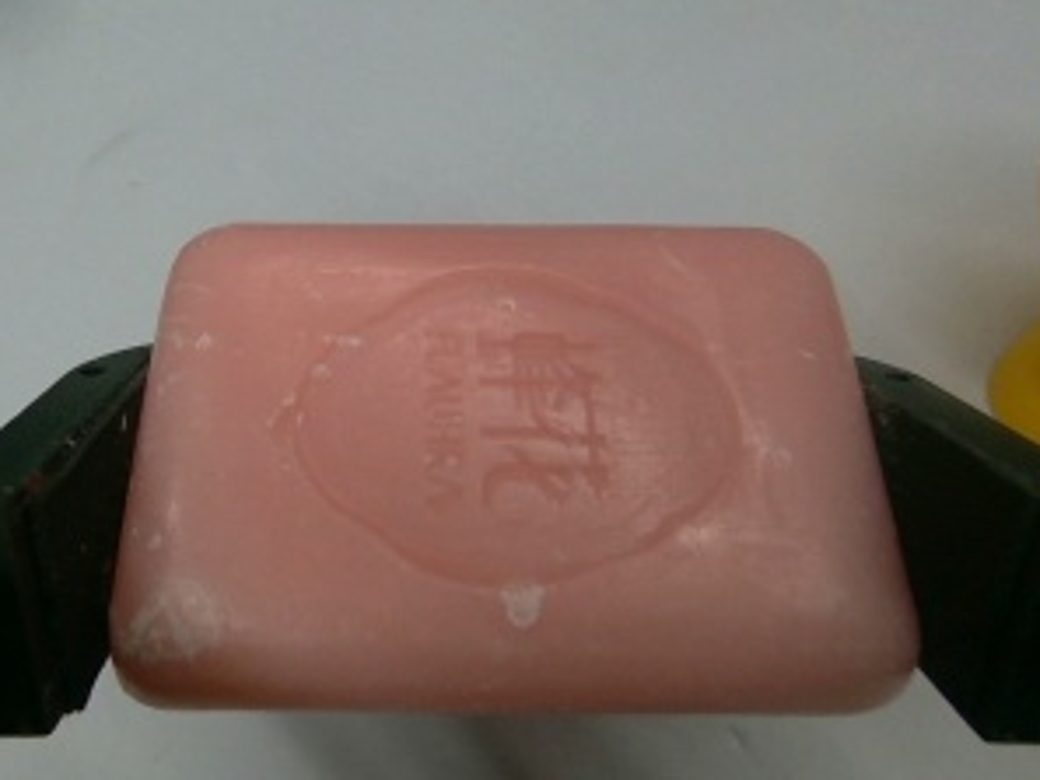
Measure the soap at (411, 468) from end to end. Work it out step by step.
True size ≈ 7.3 cm
Endpoints: (134, 468), (877, 468)
Size in the image = 877 − 134 = 743 px
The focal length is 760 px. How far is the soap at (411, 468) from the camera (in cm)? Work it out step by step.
Distance from the camera = focal length × true size / size in the image = 760 × 7.3 / 743 = 7.5 cm
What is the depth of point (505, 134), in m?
0.206
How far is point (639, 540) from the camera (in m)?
0.069
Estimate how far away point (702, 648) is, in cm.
6.6
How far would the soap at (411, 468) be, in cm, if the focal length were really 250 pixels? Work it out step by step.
Distance from the camera = focal length × true size / size in the image = 250 × 7.3 / 743 = 2.5 cm
